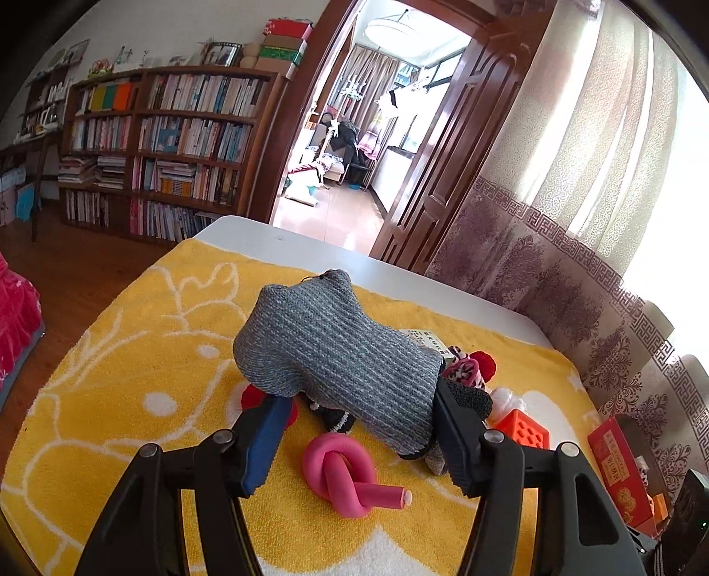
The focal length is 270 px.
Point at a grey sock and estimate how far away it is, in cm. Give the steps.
Pixel: (309, 339)
Endpoints: (254, 308), (434, 392)
Span in pixels = sqrt((434 - 254)**2 + (392 - 308)**2) = 199 px
Real span ~ 7.3 cm
Depth = focal length * real span / span in pixels = 270 * 7.3 / 199 = 9.9 cm
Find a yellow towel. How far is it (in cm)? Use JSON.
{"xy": [153, 372], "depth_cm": 16.5}
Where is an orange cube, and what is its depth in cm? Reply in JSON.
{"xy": [527, 433], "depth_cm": 19.8}
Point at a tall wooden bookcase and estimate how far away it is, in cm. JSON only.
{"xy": [269, 96], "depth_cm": 94.1}
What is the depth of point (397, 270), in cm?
51.0
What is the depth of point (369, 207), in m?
3.66
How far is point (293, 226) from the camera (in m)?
2.28
